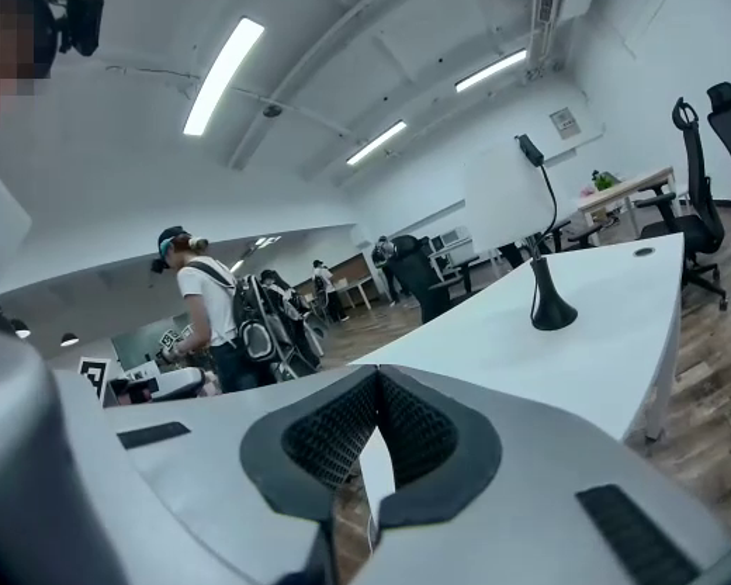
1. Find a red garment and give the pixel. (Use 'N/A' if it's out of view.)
N/A
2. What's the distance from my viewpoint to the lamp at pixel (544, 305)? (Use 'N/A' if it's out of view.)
0.36 m.
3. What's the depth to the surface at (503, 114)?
Somewhere near 2.78 m.
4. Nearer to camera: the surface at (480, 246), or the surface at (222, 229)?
That would be the surface at (480, 246).
